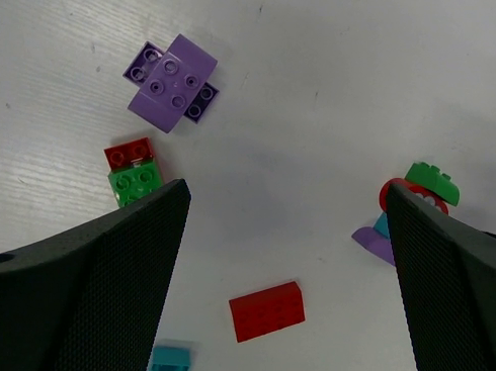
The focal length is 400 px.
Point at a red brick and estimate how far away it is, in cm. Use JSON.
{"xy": [267, 309], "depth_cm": 34.8}
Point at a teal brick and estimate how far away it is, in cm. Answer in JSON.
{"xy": [169, 362], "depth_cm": 32.5}
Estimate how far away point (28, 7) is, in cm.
27.6
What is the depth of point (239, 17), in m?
0.322
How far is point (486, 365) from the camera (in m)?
0.072
